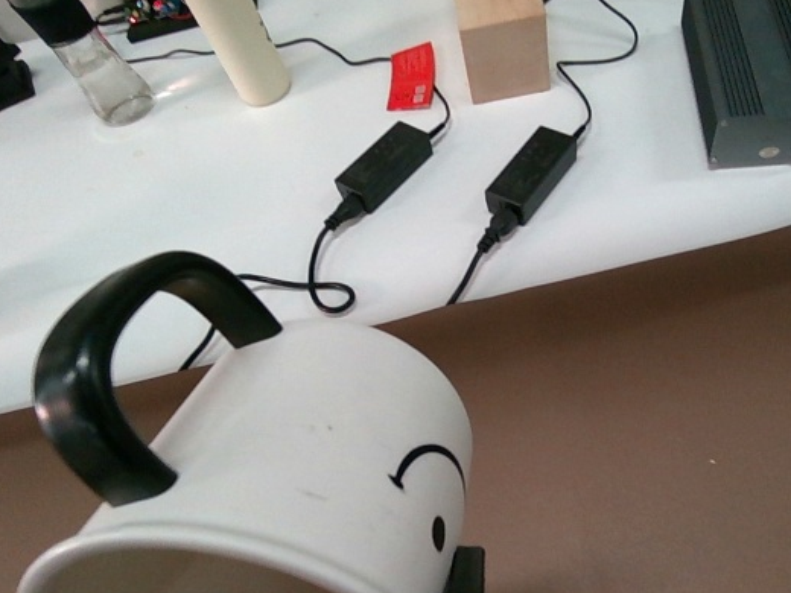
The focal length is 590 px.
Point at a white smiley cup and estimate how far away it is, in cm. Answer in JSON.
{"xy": [295, 502], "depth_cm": 11.6}
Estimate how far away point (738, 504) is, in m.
0.42
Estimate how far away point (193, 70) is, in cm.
80.4
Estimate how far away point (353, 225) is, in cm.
61.7
